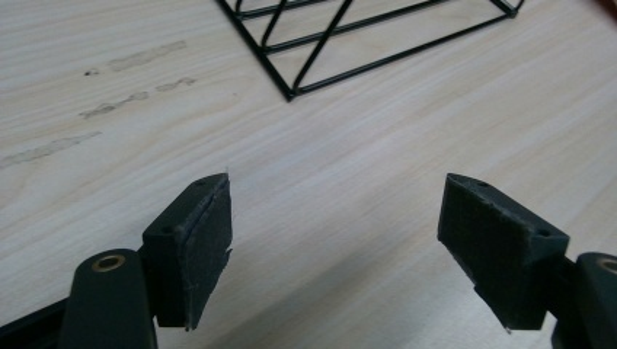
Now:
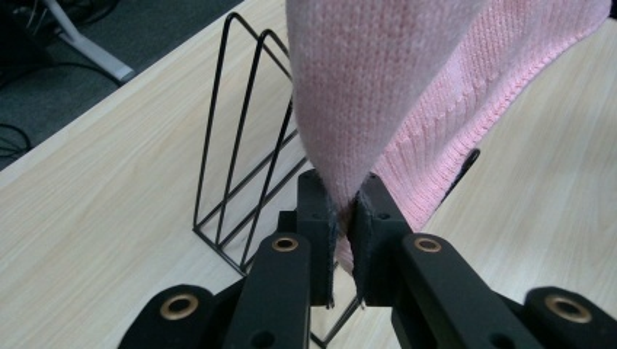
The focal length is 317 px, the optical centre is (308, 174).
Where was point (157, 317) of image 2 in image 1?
on the gripper
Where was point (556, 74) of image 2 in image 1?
out of view
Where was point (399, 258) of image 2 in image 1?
on the gripper
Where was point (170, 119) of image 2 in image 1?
out of view
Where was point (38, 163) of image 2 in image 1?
out of view
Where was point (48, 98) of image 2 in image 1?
out of view
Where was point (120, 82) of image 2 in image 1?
out of view
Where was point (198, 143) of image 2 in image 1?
out of view
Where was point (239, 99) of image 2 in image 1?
out of view
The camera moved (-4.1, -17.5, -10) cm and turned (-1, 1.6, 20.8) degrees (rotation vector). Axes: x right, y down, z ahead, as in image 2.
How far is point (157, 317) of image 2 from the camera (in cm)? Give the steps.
Same point in image 1: it moves with the camera, so can't triangulate
Depth ≈ 5.4 cm
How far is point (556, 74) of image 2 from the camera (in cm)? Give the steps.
Same point in image 1: out of view, so can't triangulate
Depth ≈ 40.7 cm
